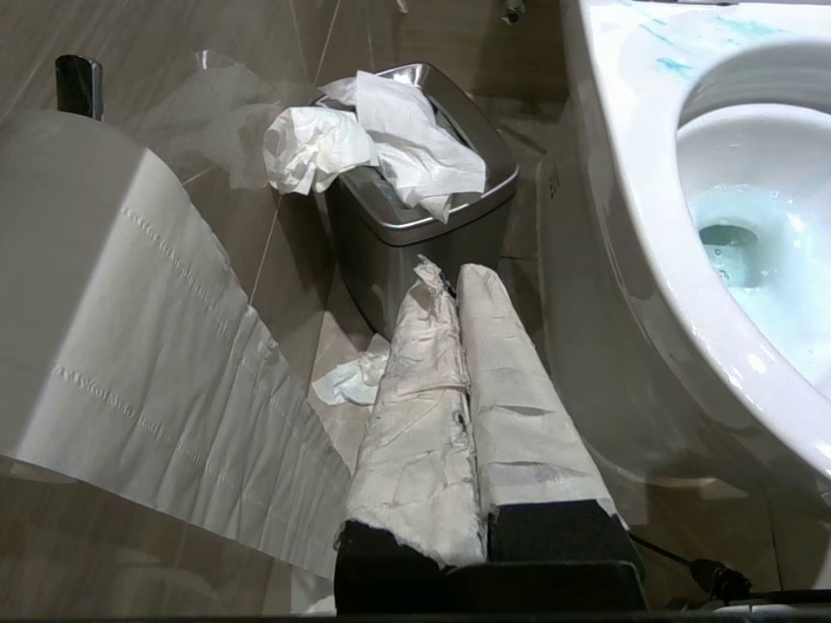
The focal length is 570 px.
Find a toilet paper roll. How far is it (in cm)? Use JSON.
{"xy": [18, 285], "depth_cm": 15.0}
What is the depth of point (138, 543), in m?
0.357
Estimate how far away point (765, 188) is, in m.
0.598
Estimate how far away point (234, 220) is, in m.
0.482
